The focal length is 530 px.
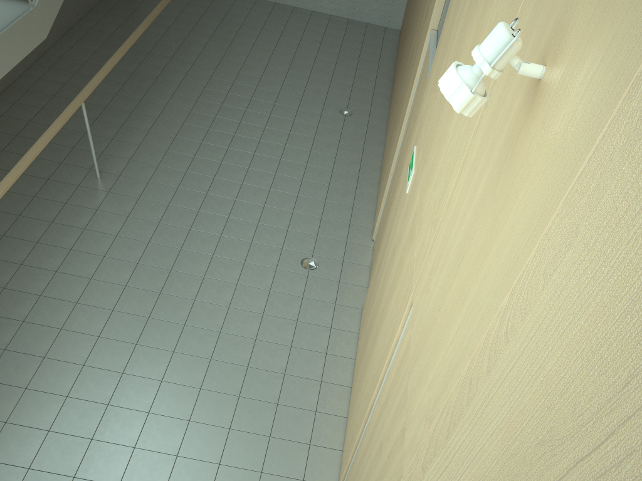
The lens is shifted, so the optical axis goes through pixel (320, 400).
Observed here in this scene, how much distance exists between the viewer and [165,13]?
8344 millimetres

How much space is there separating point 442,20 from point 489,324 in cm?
387

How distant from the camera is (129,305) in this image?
4797 millimetres

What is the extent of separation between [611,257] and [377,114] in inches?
303

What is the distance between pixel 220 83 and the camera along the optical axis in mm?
7319

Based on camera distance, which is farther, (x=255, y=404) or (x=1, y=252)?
(x=1, y=252)

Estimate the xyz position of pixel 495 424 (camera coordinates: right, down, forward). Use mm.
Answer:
(348, 50, 1060)

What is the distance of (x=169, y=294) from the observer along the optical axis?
16.2 ft

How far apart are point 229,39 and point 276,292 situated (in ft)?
17.9

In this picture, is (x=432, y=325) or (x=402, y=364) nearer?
(x=432, y=325)

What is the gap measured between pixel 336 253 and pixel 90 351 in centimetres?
264

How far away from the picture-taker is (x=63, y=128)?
621 centimetres

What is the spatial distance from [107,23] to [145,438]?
285 inches

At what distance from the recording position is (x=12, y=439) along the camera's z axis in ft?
12.8

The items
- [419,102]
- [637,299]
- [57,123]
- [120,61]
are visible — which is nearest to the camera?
[637,299]

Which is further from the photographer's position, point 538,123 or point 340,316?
point 340,316

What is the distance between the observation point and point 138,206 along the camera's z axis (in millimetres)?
5591

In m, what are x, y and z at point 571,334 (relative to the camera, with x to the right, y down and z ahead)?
(0.39, -0.10, 0.82)

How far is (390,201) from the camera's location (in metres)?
4.83

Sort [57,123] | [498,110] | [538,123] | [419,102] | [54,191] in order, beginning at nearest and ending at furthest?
[538,123] < [498,110] < [419,102] < [57,123] < [54,191]

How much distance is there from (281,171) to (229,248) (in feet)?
5.09

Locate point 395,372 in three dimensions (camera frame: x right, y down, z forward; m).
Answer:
(0.37, -0.14, 2.63)

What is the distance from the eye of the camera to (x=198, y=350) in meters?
4.61
